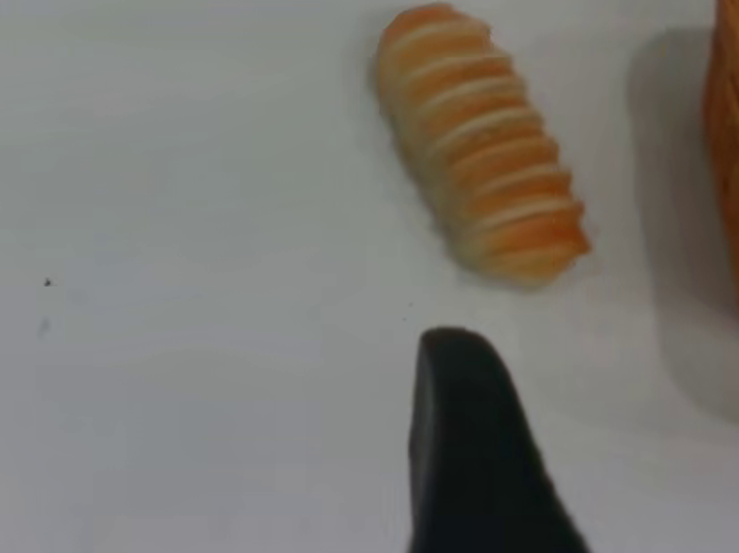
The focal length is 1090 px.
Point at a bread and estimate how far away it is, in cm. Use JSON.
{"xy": [480, 153], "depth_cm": 49.7}
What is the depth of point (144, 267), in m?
0.509
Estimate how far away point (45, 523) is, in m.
0.456
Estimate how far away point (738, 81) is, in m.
0.454
